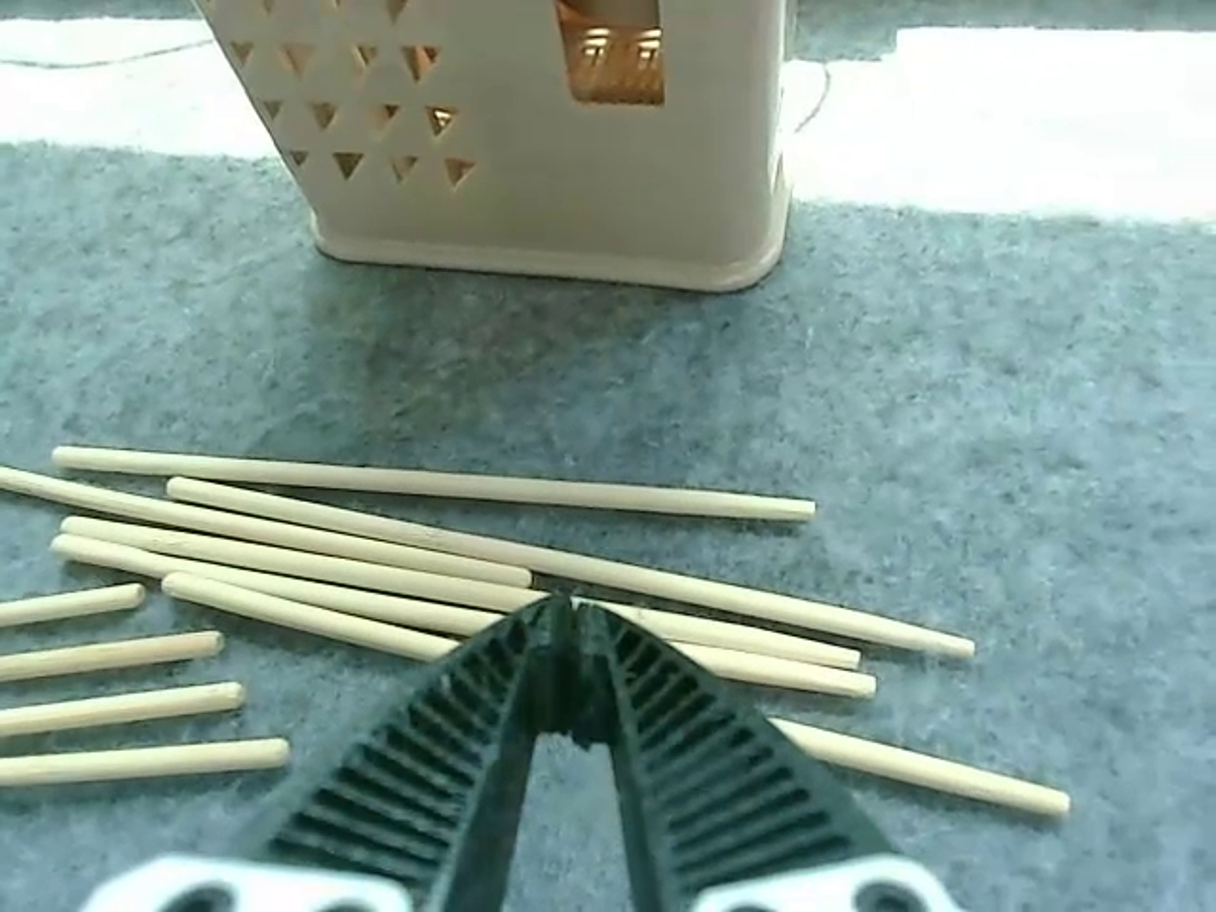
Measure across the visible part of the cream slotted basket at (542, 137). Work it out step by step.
Actual size ≈ 13.2 cm
Edge pixels: (276, 145), (779, 145)
Size in the image = 779 - 276 = 503 px
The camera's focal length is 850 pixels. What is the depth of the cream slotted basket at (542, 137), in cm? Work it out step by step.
Distance = focal length * actual size / size in the image = 850 * 13.2 / 503 = 22.3 cm
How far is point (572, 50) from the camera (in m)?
0.190
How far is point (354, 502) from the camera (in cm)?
21.1
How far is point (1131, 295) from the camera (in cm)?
22.5
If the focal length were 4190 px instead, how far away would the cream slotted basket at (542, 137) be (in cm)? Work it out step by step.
Distance = focal length * actual size / size in the image = 4190 * 13.2 / 503 = 110.0 cm
